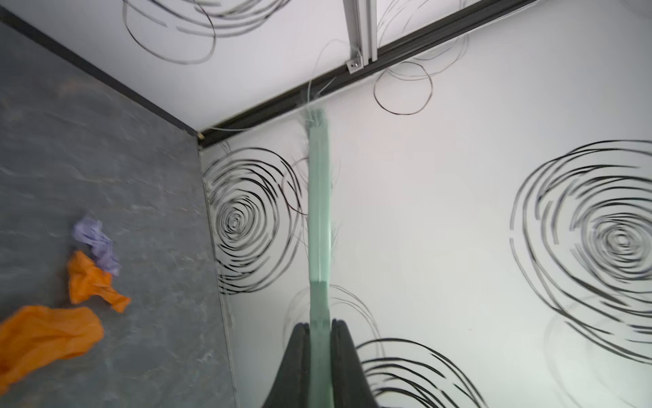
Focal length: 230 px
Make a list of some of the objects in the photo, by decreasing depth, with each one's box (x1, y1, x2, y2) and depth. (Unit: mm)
1. purple cloth: [72, 217, 121, 276], 265 mm
2. orange cloth: [68, 251, 131, 313], 236 mm

